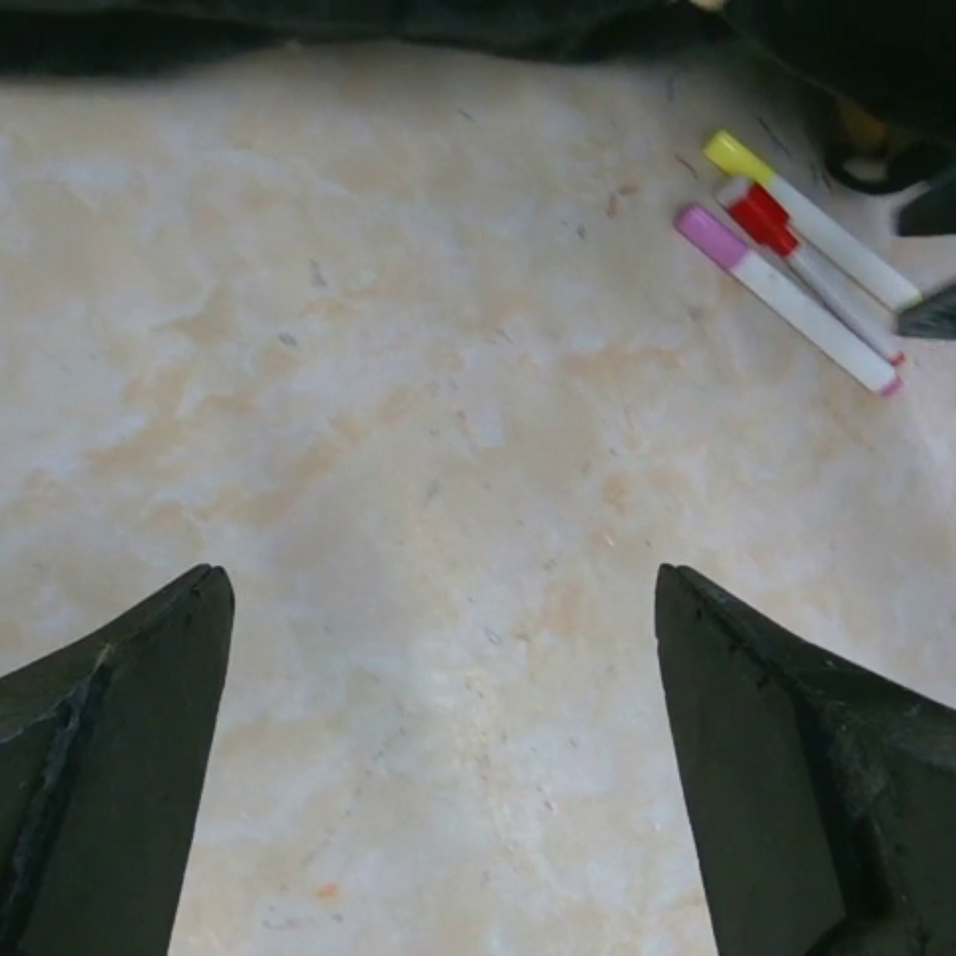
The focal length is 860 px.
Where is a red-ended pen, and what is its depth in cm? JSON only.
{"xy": [747, 200], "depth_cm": 35.0}
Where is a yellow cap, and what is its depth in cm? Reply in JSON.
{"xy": [723, 150], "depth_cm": 35.4}
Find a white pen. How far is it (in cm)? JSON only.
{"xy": [706, 234], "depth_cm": 34.4}
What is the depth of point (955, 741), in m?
0.077
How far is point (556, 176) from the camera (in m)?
0.330
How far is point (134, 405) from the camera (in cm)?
25.7
